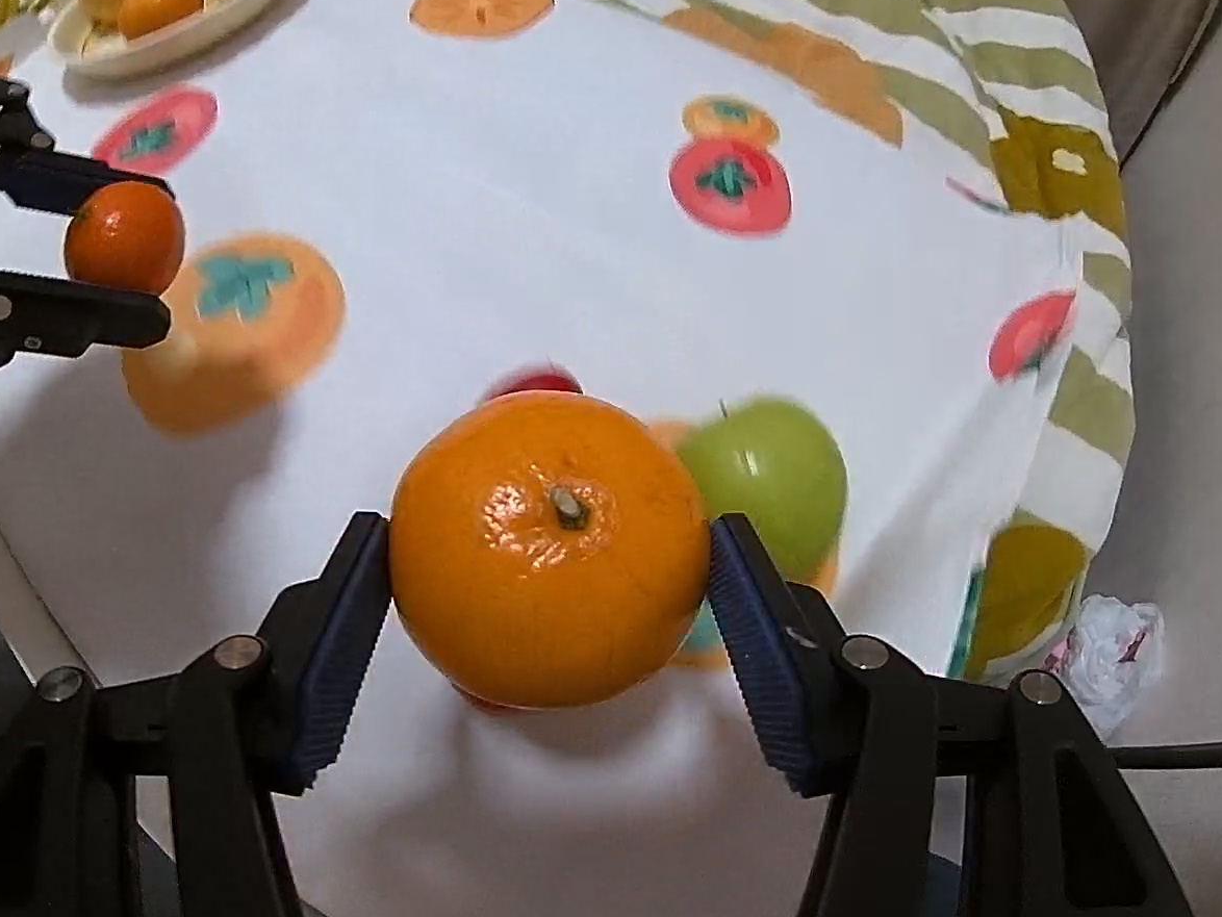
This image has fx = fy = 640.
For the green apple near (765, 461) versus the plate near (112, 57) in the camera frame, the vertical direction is down.
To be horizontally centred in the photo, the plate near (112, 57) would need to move right.
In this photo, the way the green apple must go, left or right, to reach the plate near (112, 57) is left.
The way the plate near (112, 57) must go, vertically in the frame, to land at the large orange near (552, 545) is down.
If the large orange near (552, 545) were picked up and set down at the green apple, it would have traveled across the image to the right.
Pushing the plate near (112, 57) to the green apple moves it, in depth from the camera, closer
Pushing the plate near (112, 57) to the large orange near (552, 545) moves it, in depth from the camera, closer
